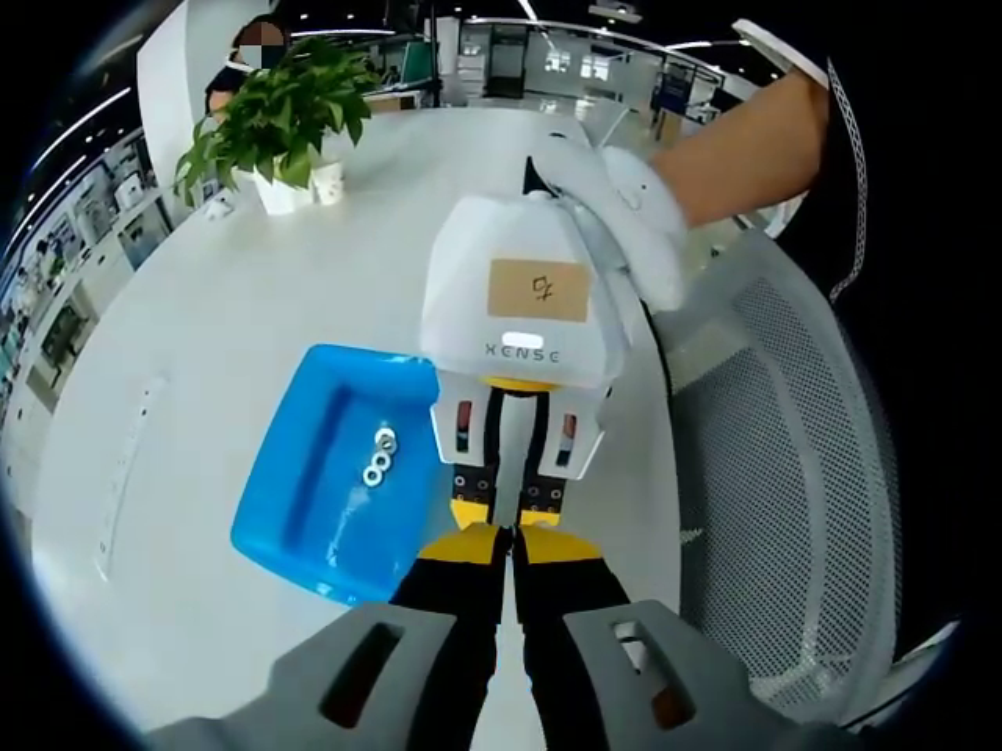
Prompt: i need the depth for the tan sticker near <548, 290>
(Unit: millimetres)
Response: 79 millimetres

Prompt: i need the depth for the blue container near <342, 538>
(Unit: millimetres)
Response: 191 millimetres

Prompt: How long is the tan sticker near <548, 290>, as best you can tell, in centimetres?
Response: 2.5 centimetres

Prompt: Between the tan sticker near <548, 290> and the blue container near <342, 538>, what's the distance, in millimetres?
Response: 216 millimetres

